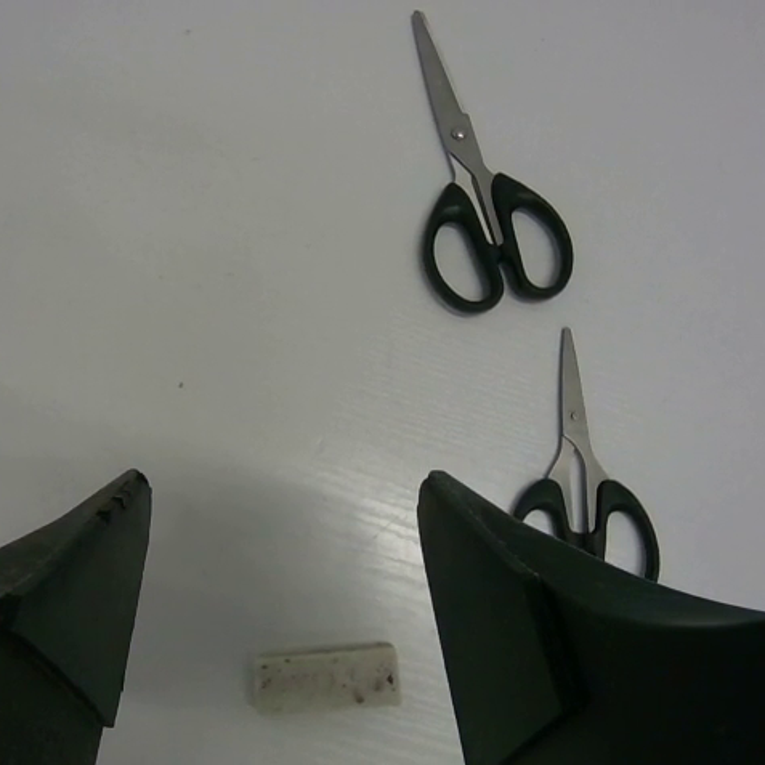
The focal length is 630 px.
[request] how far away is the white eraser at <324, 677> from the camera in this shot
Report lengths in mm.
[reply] Close to 232 mm.
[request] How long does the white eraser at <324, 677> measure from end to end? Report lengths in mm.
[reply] close to 55 mm
